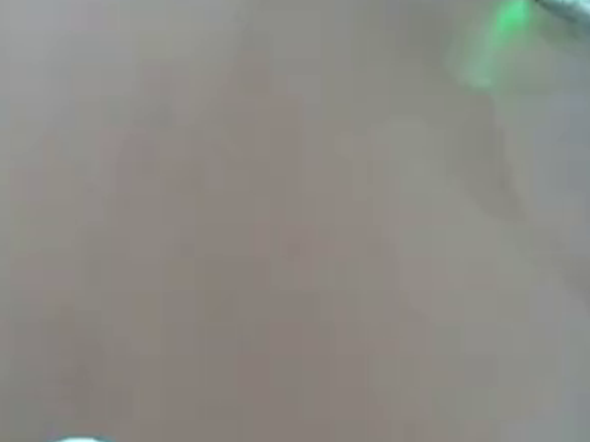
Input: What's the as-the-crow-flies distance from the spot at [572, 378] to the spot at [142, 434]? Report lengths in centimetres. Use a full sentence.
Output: A straight line from the spot at [572, 378] to the spot at [142, 434] would be 38.5 cm long.
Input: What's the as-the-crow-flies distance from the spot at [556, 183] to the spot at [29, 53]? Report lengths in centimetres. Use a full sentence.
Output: A straight line from the spot at [556, 183] to the spot at [29, 53] would be 54.9 cm long.
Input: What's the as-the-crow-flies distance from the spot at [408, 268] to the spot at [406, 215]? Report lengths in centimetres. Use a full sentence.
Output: A straight line from the spot at [408, 268] to the spot at [406, 215] would be 6.0 cm long.
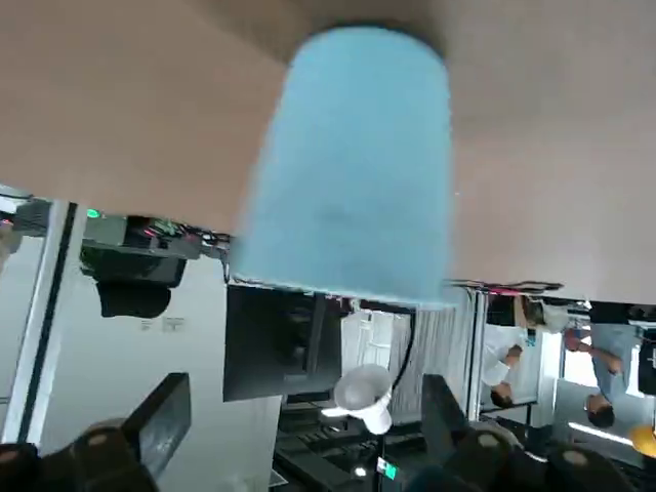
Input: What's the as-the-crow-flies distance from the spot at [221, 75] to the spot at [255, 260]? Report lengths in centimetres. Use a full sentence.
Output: A straight line from the spot at [221, 75] to the spot at [255, 260] would be 9.8 cm long.
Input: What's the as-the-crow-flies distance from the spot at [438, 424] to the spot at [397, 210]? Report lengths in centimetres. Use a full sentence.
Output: A straight line from the spot at [438, 424] to the spot at [397, 210] would be 6.4 cm long.
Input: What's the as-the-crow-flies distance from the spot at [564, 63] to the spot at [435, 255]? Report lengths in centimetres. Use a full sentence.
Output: A straight line from the spot at [564, 63] to the spot at [435, 255] would be 8.1 cm long.
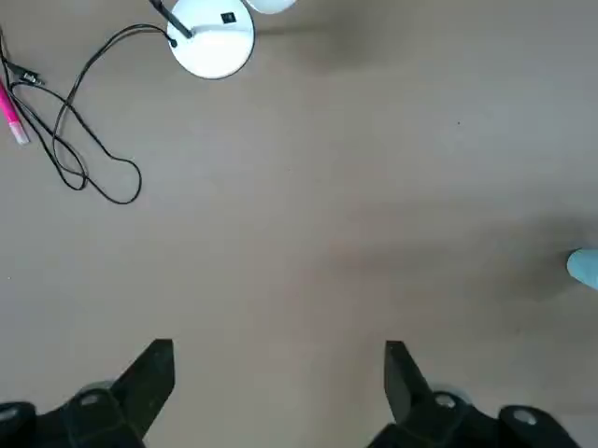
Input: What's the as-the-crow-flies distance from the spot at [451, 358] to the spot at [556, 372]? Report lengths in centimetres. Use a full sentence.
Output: A straight line from the spot at [451, 358] to the spot at [556, 372] would be 20.3 cm long.
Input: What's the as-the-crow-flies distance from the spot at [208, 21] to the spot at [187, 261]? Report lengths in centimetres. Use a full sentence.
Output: A straight line from the spot at [208, 21] to the spot at [187, 261] would be 40.4 cm long.
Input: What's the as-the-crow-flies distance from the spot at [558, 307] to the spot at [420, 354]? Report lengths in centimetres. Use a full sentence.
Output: A straight line from the spot at [558, 307] to the spot at [420, 354] would be 26.8 cm long.
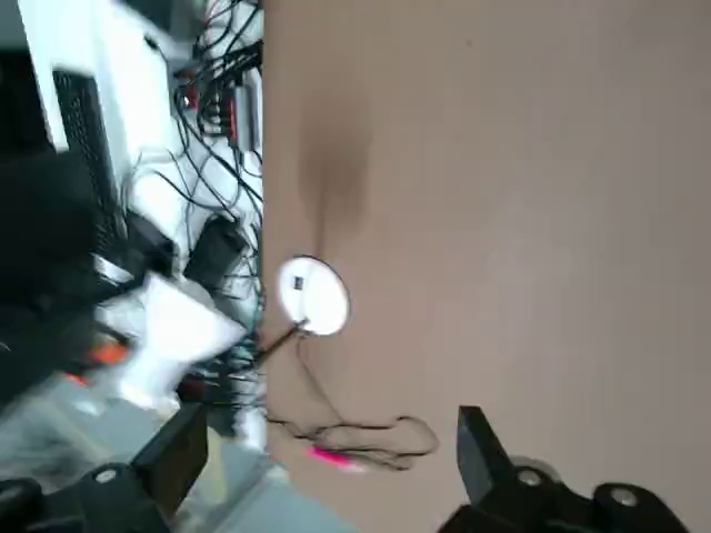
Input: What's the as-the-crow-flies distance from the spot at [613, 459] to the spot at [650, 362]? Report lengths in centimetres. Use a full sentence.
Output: A straight line from the spot at [613, 459] to the spot at [650, 362] would be 15.2 cm long.
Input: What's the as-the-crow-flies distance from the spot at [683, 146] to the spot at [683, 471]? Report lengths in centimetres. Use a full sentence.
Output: A straight line from the spot at [683, 146] to the spot at [683, 471] would be 37.8 cm long.
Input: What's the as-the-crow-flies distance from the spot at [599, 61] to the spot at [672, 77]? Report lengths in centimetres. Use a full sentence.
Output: A straight line from the spot at [599, 61] to the spot at [672, 77] would be 6.3 cm long.
